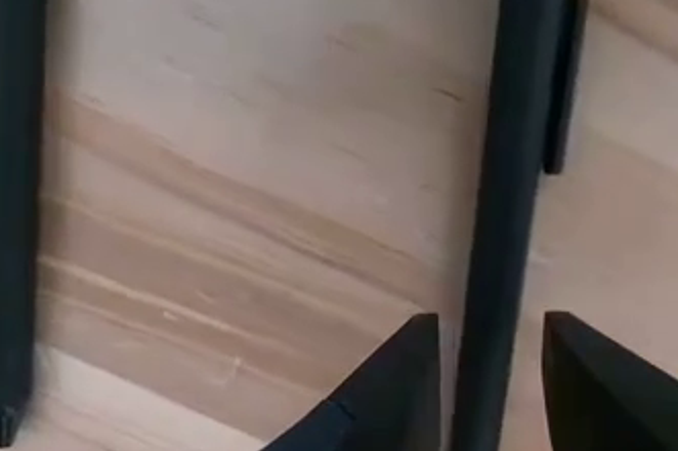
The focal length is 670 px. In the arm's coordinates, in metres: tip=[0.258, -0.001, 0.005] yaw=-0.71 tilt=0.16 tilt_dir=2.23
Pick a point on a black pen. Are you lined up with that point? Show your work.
Black pen: at (498, 183)
Where the gripper would land: (503, 313)
Gap right in the picture ≈ -0.002 m
Gap up in the picture ≈ 0.024 m
Picture right, in the arm's axes = (cos(yaw), sin(yaw)) = (cos(-0.71), sin(-0.71)) = (0.758, -0.652)
Picture up, in the arm's axes = (-sin(yaw), cos(yaw)) = (0.652, 0.758)
Move = gap right · picture right + gap up · picture up = -0.002 · (0.758, -0.652) + 0.024 · (0.652, 0.758) = (0.014, 0.019) m
Target = tip + move = (0.258, -0.001) + (0.014, 0.019) = (0.272, 0.018) m
Distance to move = √(0.014² + 0.019²) = 0.024 m
Lined up (within 0.02 m)? 0.024 ≥ 0.02, so no
